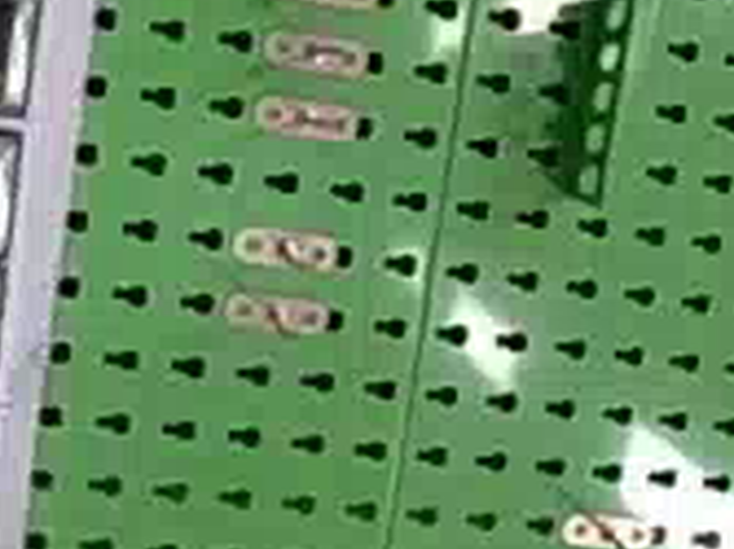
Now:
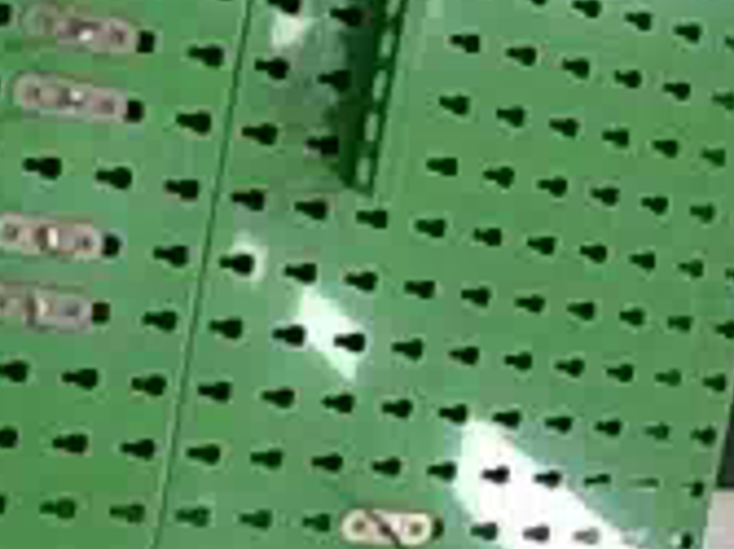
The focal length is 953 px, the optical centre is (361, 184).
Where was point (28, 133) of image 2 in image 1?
[268, 152]
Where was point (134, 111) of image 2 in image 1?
[364, 129]
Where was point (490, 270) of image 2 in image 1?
[710, 277]
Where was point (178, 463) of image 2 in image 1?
[407, 464]
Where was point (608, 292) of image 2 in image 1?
out of view
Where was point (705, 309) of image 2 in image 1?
out of view
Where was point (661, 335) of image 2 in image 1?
out of view
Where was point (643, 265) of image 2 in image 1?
out of view
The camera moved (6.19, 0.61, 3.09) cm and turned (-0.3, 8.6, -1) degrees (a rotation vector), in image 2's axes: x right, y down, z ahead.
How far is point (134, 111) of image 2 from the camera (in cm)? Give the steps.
Same point in image 1: (364, 129)
Lens distortion: small
With the camera's turn undone = (364, 129) rotated by (0.3, -8.6, 1) degrees = (221, 122)
Shift in x = 221 - 134 = 87 px
Pixels from centre = 221 - 361 = -140 px
Depth = (focal length * move right - pixels from centre * move ahead) / shift = (953 * 6.19 - (-140) * 3.09) / 87 = (5899.07 - (-432.6)) / 87 = 6331.67 / 87 = 72.8 cm
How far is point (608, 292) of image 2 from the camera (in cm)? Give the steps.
Same point in image 1: out of view, so can't triangulate
Depth by eye: about 84.3 cm
